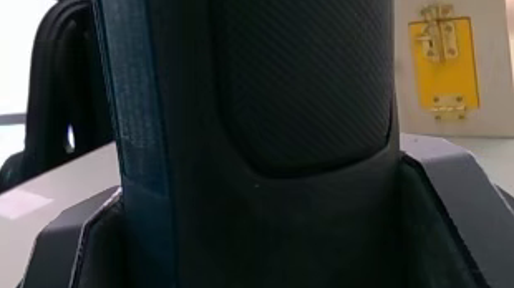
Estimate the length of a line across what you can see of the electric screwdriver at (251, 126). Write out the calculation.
True size ≈ 3.3 cm
Endpoints: (117, 131), (396, 121)
Apparent size = sqrt((396 - 117)^2 + (131 - 121)^2) = 279 px
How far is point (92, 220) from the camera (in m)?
0.081
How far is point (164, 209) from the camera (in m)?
0.075
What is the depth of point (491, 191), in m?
0.072
